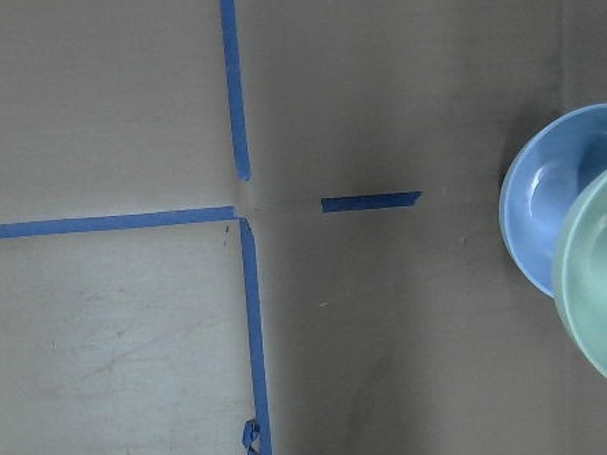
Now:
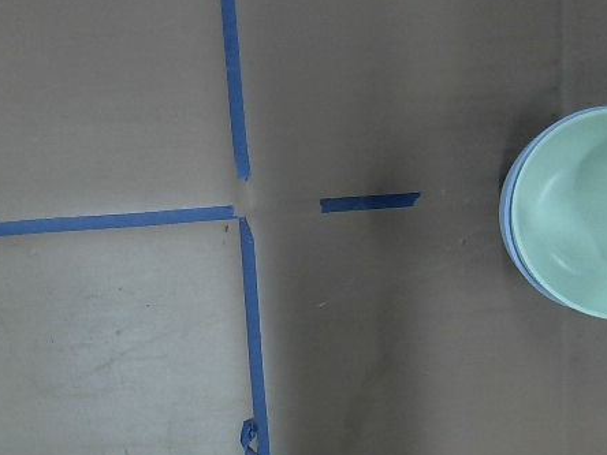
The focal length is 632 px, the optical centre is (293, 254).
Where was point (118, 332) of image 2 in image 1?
[119, 334]
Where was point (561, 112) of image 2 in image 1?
[561, 110]
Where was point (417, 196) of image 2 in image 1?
[418, 194]
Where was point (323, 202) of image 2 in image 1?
[323, 202]
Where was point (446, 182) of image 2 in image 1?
[446, 181]
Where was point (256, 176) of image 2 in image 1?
[256, 177]
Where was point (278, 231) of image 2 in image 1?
[278, 231]
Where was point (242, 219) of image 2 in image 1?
[243, 219]
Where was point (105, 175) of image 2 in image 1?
[106, 176]
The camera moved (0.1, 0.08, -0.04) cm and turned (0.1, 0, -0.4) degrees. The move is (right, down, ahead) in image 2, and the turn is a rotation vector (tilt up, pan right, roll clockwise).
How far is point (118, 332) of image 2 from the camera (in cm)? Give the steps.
In image 1: (119, 334)
Lens distortion: small
Corrected for the turn = (119, 334) rotated by (-0.1, 0, 0.4) degrees = (118, 334)
Disparity in y = 334 - 332 = 2 px, too small to triangulate
Estimated depth ≈ 47.3 cm
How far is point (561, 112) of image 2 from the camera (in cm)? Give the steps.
In image 1: (561, 110)
Lens distortion: small
Corrected for the turn = (561, 110) rotated by (-0.1, 0, 0.4) degrees = (562, 113)
Disparity in x = 562 - 561 = 1 px, too small to triangulate
Estimated depth ≈ 46.2 cm
